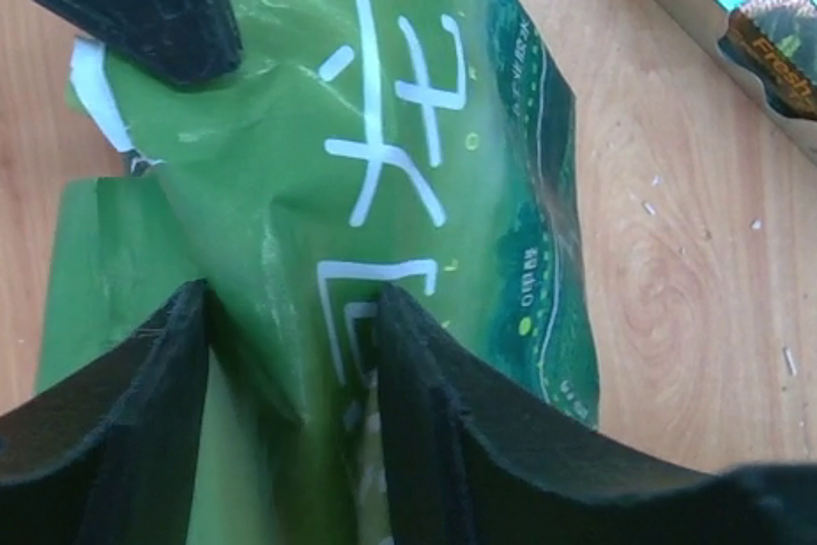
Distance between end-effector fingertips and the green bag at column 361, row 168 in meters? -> 0.031 m
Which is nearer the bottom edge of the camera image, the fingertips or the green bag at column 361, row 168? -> the fingertips
